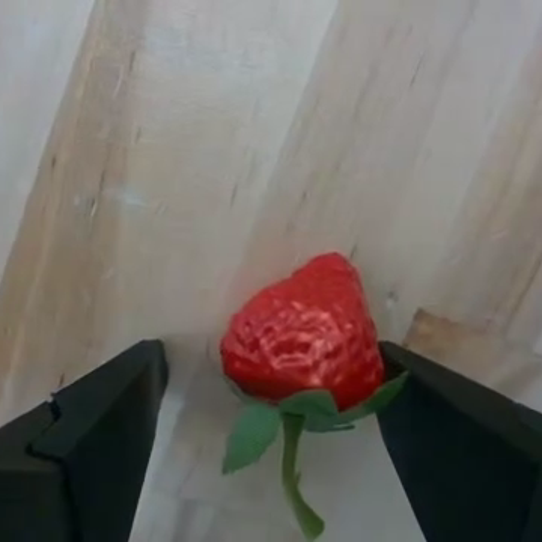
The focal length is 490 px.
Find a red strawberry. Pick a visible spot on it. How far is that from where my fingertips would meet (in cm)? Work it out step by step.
Where the fingertips would meet: pixel (266, 362), depth ≈ 11.0 cm
Red strawberry: pixel (306, 334), depth ≈ 9.1 cm
Forward = object depth - fingertip depth = 9.1 - 11.0 = -1.9 cm
Right of the fingertips ≈ 0.6 cm
Down from the fingertips ≈ -0.8 cm
Straight-line distance = sqrt(forward^2 + right^2 + down^2) = sqrt((-1.9)^2 + 0.6^2 + (-0.8)^2) = 2.1 cm
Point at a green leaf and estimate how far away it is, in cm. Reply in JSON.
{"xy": [374, 404], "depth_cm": 9.3}
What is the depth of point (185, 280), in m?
0.111
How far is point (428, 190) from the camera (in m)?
0.117
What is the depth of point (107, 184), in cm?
10.6
